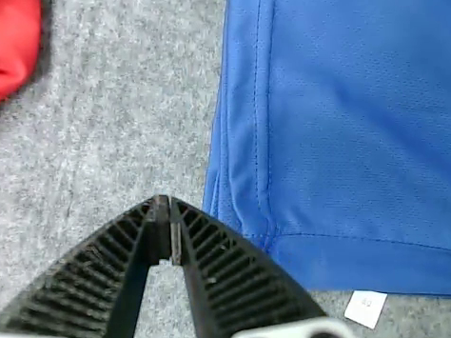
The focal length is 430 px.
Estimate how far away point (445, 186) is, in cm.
18.5
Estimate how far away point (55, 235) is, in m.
0.20
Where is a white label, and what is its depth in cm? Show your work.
Pixel: (364, 307)
Edge pixels: (358, 322), (371, 291)
Size in pixels = √((371 − 358)² + (322 − 291)²) = 34 px
Physical size ≈ 1.5 cm
Depth = focal length × physical size / size in pixels = 430 × 1.5 / 34 = 19.0 cm
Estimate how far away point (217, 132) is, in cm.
19.3
